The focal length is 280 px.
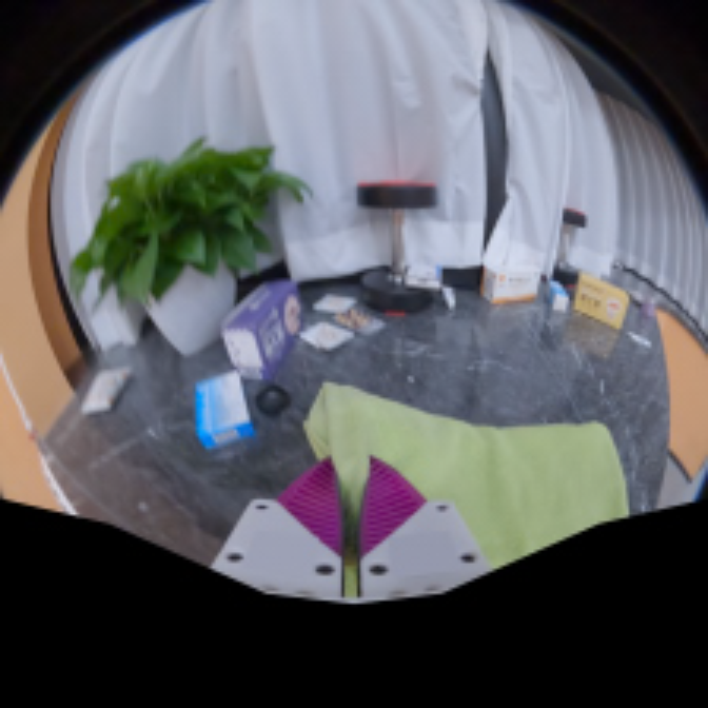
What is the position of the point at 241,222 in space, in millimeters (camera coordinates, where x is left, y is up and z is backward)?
(152, 175, -321)

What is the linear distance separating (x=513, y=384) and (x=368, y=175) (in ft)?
1.615

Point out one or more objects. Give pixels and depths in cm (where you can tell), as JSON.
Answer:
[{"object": "dark marbled table", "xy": [191, 475], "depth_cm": 26.7}, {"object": "purple box", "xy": [263, 323], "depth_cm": 38.7}, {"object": "small blue-and-white box", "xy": [222, 409], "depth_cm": 32.8}, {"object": "potted green plant", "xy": [184, 222], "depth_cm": 32.3}, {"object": "light green towel", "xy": [491, 469]}]

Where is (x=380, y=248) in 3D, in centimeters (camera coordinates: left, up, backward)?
(-6.4, 25.3, -63.4)

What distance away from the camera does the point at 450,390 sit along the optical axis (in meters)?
0.370

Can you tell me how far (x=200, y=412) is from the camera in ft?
1.056

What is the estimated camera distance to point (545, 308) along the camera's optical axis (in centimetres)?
56.2

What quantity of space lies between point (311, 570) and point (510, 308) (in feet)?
2.133

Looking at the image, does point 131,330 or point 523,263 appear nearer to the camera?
point 131,330

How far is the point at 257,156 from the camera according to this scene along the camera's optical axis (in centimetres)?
36.9

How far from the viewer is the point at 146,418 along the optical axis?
0.341 m

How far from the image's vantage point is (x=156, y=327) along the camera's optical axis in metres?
0.609

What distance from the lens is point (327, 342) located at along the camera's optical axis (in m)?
0.482

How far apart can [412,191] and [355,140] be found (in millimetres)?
175

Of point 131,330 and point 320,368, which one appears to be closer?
point 320,368

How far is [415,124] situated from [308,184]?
0.257 m

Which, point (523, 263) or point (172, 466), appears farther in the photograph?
point (523, 263)

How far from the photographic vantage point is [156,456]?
283 mm
